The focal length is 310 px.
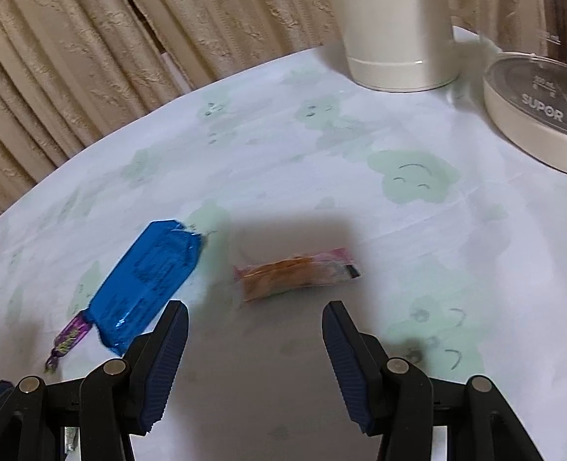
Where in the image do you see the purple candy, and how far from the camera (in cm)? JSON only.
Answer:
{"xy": [70, 336], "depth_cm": 17.8}

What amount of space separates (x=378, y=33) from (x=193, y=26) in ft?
1.78

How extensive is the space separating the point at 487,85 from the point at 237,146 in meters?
0.23

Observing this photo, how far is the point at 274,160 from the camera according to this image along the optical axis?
24.0cm

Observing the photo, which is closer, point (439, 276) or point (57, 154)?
point (439, 276)

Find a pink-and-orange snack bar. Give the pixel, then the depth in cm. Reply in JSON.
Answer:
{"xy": [295, 276], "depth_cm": 15.1}

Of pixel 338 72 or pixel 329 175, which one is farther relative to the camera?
pixel 338 72

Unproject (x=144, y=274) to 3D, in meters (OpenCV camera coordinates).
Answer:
(-0.087, 0.028, 0.175)

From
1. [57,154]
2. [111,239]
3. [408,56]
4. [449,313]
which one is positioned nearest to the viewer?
[449,313]

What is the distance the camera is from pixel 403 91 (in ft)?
0.81

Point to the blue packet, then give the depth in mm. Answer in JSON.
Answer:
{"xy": [147, 283], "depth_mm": 171}

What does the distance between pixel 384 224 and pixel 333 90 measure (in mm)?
186

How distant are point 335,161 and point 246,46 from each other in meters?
0.69

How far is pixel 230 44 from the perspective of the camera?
651 millimetres

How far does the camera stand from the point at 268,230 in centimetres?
19.3

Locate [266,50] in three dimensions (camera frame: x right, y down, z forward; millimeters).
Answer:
(-36, -499, 739)

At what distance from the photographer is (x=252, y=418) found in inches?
4.70

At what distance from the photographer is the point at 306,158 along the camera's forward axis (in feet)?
0.75

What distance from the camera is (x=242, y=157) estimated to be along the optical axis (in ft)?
0.85

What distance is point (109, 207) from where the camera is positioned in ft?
0.96
